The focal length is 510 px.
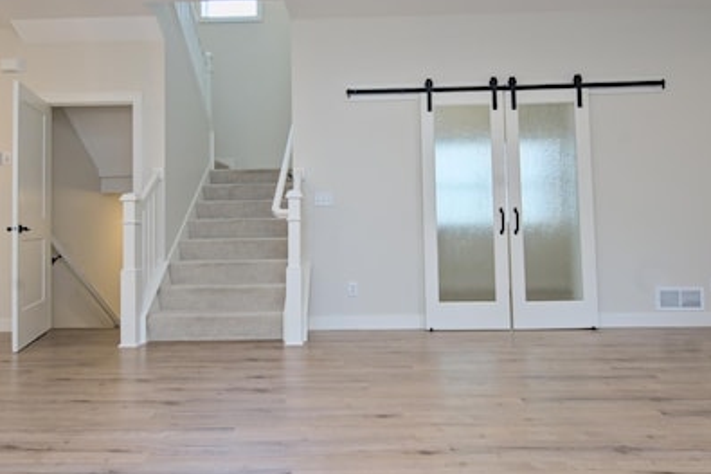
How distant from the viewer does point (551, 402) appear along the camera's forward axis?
2694mm

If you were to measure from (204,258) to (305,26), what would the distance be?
2315mm

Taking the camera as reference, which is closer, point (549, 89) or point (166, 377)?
point (166, 377)

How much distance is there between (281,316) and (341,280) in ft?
2.27

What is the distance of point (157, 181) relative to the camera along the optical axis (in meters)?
4.45

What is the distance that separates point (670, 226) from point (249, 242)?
3725 millimetres

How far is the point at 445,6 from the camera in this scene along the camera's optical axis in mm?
4332

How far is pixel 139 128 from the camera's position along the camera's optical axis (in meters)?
4.53

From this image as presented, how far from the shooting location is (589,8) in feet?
14.5

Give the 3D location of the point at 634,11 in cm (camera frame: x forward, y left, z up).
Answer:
(447, -245, 199)

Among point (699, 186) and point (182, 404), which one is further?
point (699, 186)

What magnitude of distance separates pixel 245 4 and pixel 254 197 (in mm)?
2992

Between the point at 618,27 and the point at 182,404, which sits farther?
the point at 618,27

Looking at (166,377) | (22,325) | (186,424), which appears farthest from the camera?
(22,325)

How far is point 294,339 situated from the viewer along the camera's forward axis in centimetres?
399

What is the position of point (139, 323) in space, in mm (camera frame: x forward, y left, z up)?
(4062, 1704, -670)

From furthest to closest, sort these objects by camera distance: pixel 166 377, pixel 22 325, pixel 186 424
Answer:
pixel 22 325 > pixel 166 377 > pixel 186 424

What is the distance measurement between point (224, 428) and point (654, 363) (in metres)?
2.72

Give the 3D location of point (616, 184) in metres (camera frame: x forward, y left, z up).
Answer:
(4.55, -2.28, 0.47)

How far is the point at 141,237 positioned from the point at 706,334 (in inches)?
181

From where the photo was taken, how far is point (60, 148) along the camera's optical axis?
5.21 m

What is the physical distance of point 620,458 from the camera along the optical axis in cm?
206

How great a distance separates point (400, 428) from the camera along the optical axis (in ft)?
7.76
